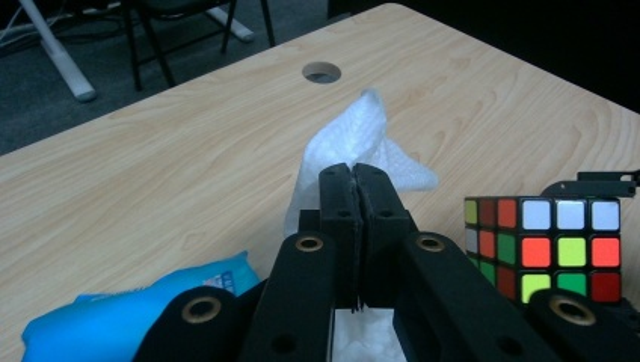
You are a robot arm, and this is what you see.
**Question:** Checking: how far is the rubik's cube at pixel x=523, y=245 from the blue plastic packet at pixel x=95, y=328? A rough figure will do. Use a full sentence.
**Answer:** The 3D distance between the rubik's cube at pixel x=523, y=245 and the blue plastic packet at pixel x=95, y=328 comes to 21 cm.

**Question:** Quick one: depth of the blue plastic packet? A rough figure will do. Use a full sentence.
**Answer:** From where the picture was taken, the blue plastic packet is about 16 cm away.

